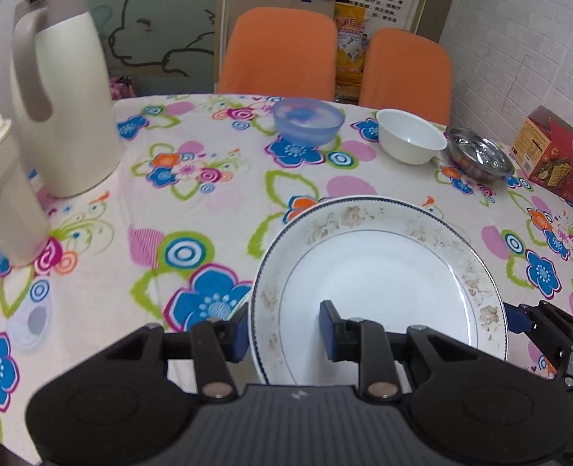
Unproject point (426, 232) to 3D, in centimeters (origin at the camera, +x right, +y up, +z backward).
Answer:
(10.3, 0.1, -19.0)

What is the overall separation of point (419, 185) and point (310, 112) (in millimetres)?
195

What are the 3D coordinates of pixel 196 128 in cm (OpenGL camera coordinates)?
(-13.8, 15.8, -39.3)

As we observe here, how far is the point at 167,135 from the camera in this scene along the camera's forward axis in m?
0.38

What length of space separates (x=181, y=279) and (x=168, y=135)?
0.25m

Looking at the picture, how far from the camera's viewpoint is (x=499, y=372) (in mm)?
53

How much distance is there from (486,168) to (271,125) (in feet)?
1.15

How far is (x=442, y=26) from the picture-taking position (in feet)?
3.25

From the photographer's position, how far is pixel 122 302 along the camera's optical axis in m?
0.21

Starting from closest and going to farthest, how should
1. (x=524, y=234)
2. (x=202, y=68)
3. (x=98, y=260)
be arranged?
1. (x=98, y=260)
2. (x=524, y=234)
3. (x=202, y=68)

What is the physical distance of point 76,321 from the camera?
0.19 m

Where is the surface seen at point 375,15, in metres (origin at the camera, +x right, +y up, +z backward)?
(0.409, 1.060, -1.013)

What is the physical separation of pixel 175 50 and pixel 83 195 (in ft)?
4.32

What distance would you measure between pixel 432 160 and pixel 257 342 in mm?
425

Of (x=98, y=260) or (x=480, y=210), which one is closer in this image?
(x=98, y=260)

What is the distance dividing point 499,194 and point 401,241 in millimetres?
352

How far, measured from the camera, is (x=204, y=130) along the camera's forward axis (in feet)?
1.28

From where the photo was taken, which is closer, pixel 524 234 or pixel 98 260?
pixel 98 260

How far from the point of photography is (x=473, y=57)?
83.4 cm

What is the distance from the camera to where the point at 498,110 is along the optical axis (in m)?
0.75

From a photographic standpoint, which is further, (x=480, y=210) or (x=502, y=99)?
(x=502, y=99)

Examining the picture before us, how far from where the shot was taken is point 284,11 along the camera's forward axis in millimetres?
702

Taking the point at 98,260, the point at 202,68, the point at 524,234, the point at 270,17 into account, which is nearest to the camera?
the point at 98,260
